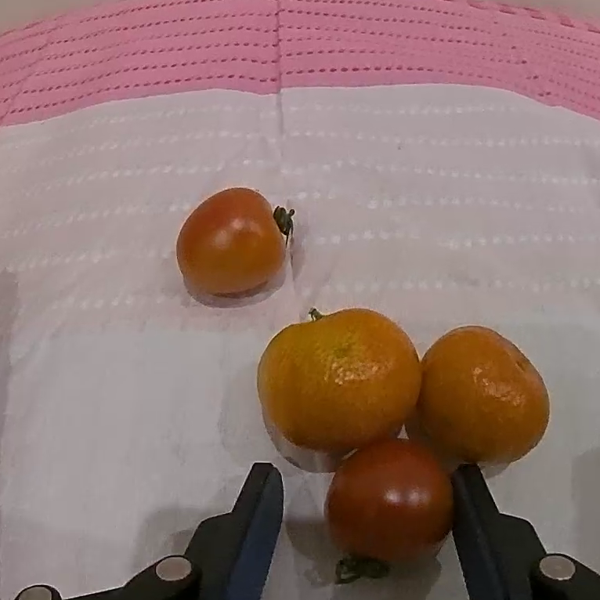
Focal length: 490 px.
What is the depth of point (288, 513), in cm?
11.9
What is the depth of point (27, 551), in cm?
10.3
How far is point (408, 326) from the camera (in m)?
0.149
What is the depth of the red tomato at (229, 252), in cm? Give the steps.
Real size ≈ 3.2 cm
Endpoints: (220, 295), (244, 188)
Apparent size = sqrt((244 - 220)^2 + (295 - 188)^2) = 110 px
Depth = focal length * real size / apparent size = 490 * 3.2 / 110 = 14.3 cm
